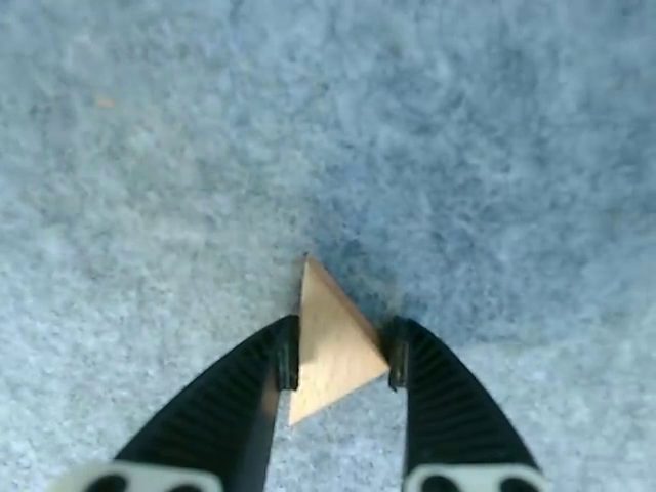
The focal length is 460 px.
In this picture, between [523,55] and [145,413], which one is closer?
[523,55]

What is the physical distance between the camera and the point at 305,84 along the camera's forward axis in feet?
0.28

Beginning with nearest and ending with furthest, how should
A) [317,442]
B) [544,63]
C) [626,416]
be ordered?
[544,63], [626,416], [317,442]

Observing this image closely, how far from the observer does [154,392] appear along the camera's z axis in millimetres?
127

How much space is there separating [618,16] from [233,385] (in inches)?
3.76

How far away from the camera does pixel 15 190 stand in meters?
0.11

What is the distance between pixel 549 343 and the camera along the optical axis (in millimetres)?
96

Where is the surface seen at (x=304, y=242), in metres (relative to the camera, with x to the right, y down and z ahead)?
(-0.007, -0.001, 0.099)

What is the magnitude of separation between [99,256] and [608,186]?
0.366 feet

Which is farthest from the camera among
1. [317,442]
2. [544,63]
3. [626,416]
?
[317,442]

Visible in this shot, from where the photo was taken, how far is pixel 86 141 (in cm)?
10.2

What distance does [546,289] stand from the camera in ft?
0.30

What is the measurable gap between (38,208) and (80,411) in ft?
0.21

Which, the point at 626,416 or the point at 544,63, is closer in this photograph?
the point at 544,63

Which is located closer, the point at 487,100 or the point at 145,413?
the point at 487,100

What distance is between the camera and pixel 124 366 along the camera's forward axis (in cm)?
12.6

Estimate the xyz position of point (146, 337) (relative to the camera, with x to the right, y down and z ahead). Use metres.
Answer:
(-0.050, 0.024, 0.120)

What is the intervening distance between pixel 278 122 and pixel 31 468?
14.8 cm

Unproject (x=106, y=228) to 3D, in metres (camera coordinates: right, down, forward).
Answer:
(-0.055, -0.004, 0.110)

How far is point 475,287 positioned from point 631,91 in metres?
0.04

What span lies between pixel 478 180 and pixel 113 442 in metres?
0.13

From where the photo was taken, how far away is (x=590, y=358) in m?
0.10

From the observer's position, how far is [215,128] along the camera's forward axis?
9.3cm
